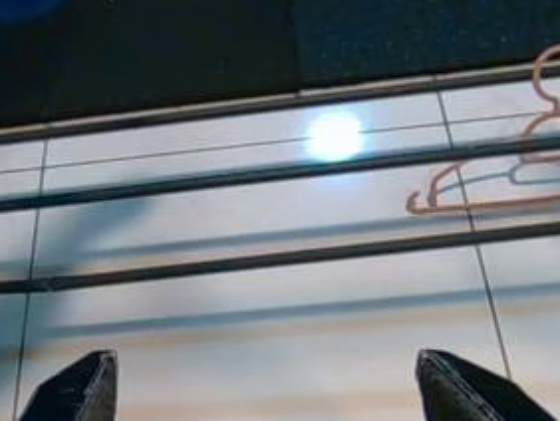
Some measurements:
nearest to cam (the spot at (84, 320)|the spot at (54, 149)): the spot at (84, 320)
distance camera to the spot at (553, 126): 108 centimetres
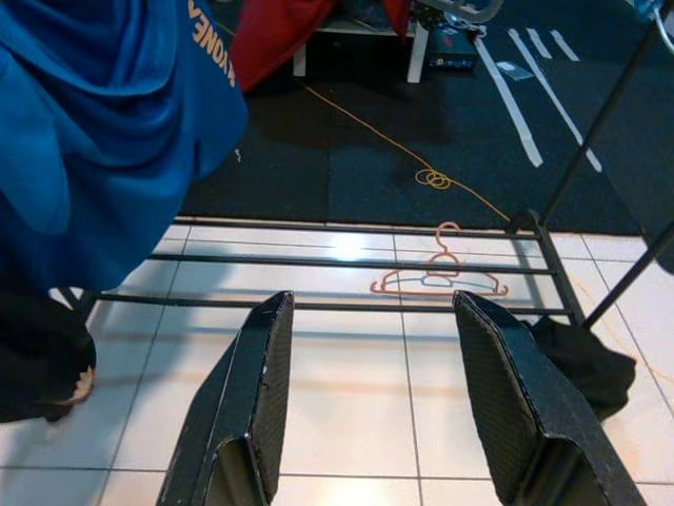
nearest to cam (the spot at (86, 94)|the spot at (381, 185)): the spot at (86, 94)
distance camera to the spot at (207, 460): 6 centimetres
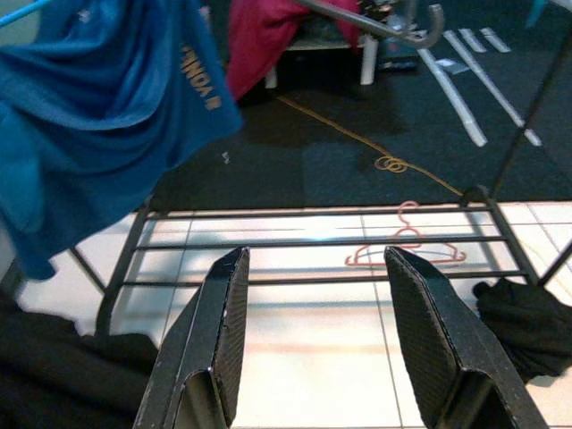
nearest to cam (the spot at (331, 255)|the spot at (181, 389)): the spot at (181, 389)
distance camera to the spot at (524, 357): 80 centimetres
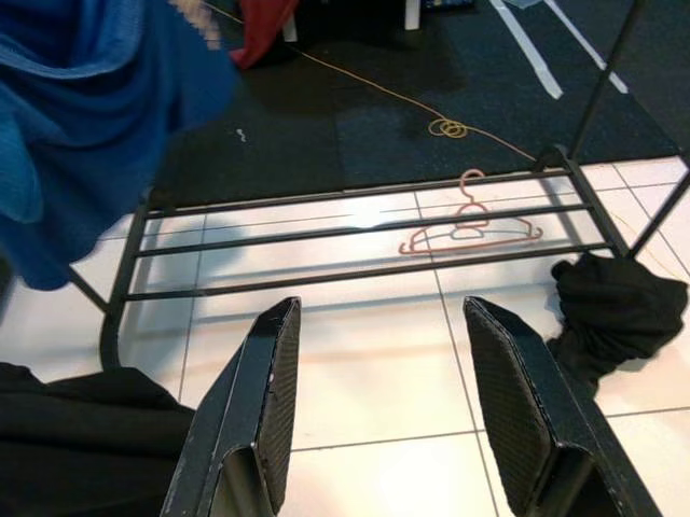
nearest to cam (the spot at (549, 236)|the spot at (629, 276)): the spot at (629, 276)
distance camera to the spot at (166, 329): 93 centimetres
